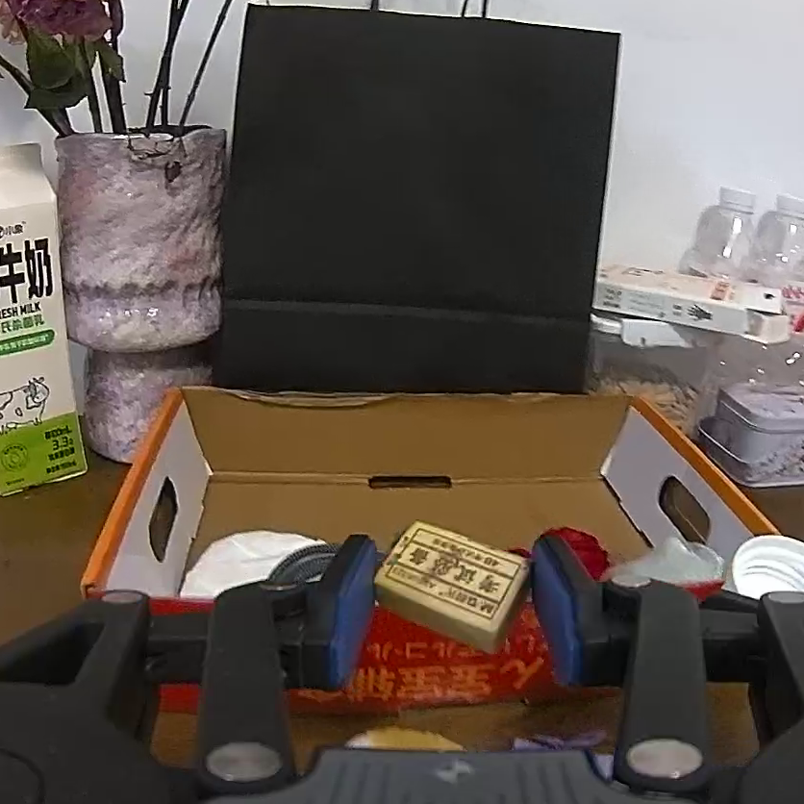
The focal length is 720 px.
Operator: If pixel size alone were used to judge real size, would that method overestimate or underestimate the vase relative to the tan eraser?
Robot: underestimate
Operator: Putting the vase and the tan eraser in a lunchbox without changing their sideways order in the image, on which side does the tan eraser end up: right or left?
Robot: right
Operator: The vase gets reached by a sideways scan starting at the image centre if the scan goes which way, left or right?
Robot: left
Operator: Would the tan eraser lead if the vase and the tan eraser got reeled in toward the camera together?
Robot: yes
